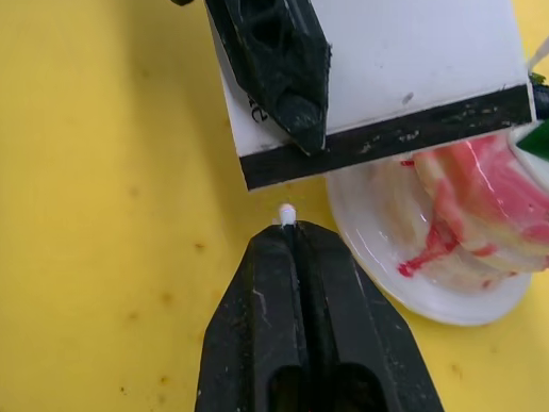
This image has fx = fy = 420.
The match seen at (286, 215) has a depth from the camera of 4.1 inches.
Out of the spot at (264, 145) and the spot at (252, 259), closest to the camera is the spot at (252, 259).
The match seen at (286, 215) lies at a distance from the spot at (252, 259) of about 1.1 inches.
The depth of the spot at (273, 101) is 4.8 inches.
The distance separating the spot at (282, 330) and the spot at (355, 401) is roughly 0.6 inches.
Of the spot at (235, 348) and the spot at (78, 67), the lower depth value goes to the spot at (235, 348).
